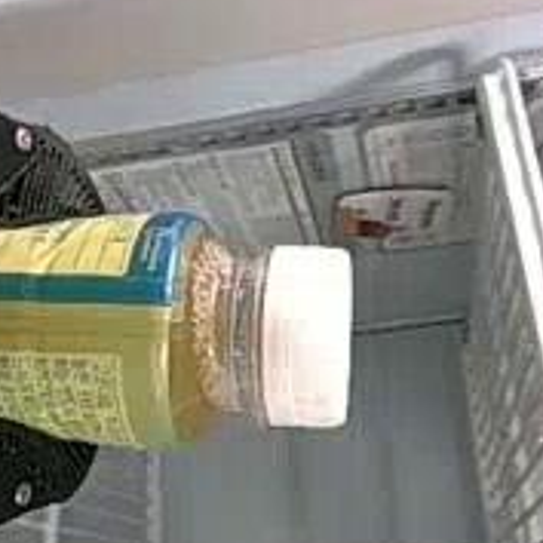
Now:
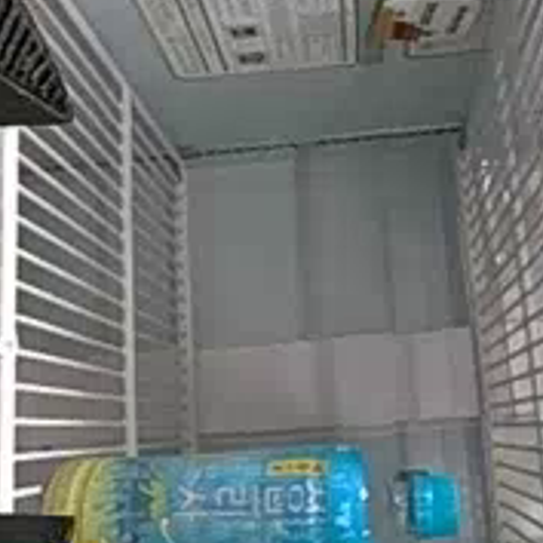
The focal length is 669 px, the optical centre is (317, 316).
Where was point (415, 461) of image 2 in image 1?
out of view
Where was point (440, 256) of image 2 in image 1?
[448, 464]
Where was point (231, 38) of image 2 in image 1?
hidden
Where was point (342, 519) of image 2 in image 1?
out of view
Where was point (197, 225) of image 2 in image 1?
hidden
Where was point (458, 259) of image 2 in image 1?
[473, 471]
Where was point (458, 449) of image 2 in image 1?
out of view
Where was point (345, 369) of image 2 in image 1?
out of view
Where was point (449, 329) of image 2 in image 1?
out of view
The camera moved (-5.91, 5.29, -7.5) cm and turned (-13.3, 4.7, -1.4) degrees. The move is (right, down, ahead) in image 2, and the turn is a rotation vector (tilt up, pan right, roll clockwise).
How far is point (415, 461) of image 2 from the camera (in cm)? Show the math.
Same point in image 1: out of view, so can't triangulate
Depth by eye ~ 62.4 cm
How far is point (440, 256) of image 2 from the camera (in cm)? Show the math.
Same point in image 1: (448, 464)
Lens distortion: small
Without the rotation = (448, 464) rotated by (13.3, -4.7, 1.4) degrees = (388, 308)
Parallax in x = 388 - 440 = -52 px
Pixels from centre = 388 - 317 = 71 px
Depth = (focal length * move right - pixels from centre * move ahead) / parallax = (669 * (-5.91) - 71 * (-7.5)) / (-52) = (-3953.79 - (-532.5)) / (-52) = -3421.29 / (-52) = 65.8 cm
